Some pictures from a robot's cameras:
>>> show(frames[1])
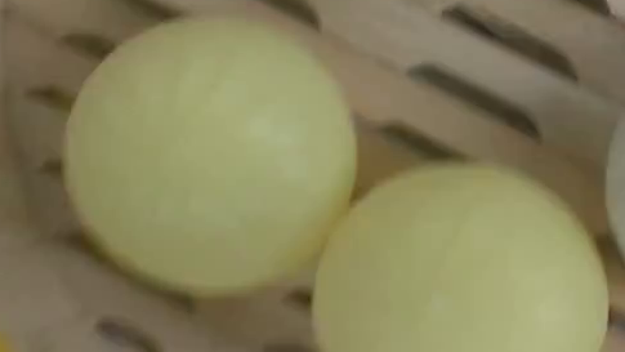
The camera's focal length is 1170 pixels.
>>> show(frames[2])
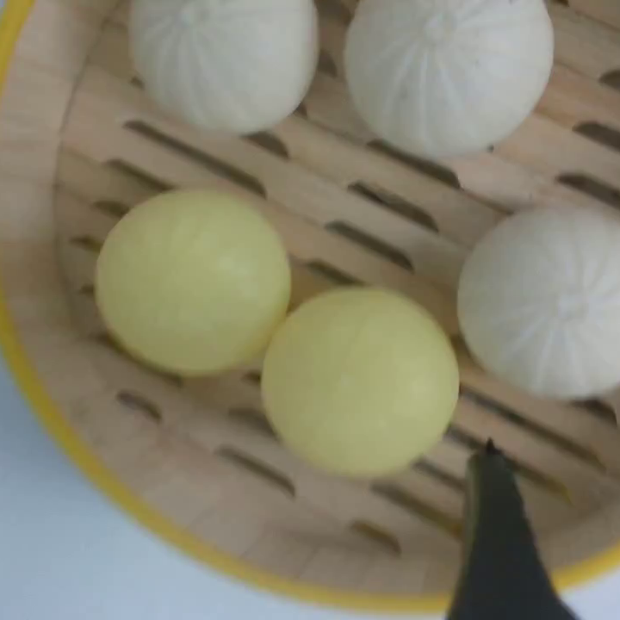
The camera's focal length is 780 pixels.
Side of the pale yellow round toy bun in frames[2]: left.
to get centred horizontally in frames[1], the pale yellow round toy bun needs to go right.
